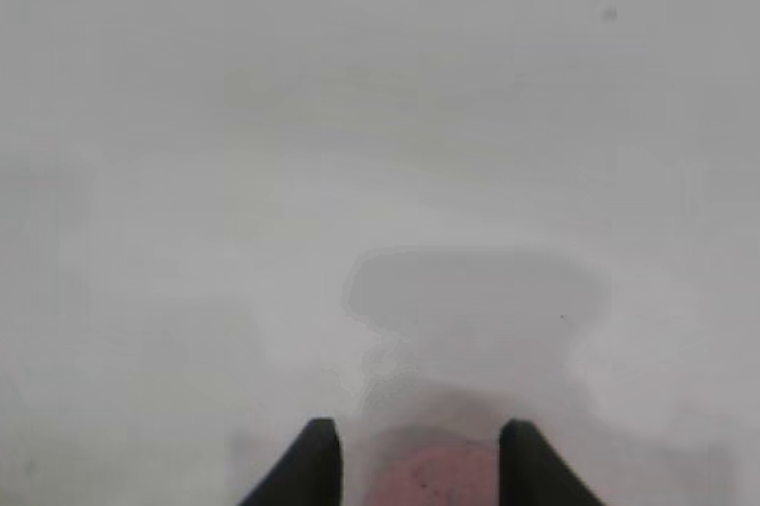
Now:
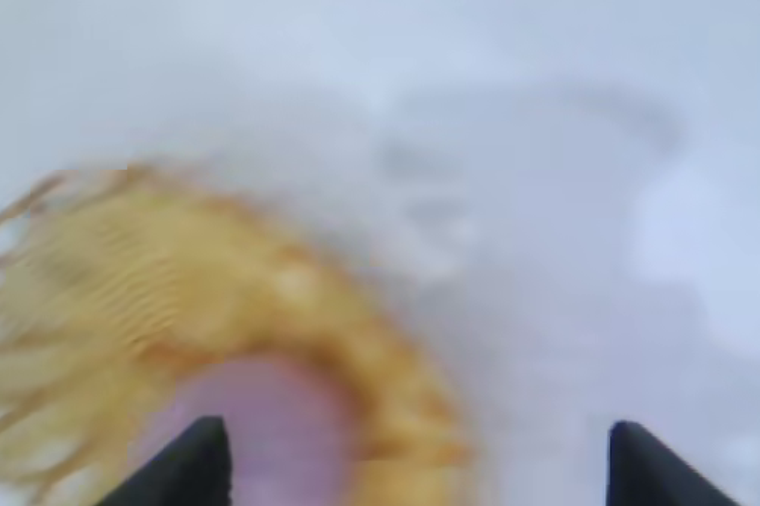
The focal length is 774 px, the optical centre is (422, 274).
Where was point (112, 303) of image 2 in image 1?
out of view
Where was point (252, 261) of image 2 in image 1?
out of view
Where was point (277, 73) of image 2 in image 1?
out of view
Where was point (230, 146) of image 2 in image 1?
out of view
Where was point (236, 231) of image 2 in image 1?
out of view
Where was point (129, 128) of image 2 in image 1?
out of view
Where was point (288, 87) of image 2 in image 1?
out of view
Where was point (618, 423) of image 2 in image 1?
on the gripper
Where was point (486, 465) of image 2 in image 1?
out of view
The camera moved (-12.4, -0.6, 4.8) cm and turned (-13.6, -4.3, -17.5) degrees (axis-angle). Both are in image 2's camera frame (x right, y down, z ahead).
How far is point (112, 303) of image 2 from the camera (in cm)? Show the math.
In image 1: out of view, so can't triangulate
Depth ≈ 26.2 cm
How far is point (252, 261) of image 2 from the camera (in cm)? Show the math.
In image 1: out of view, so can't triangulate
Depth ≈ 25.6 cm
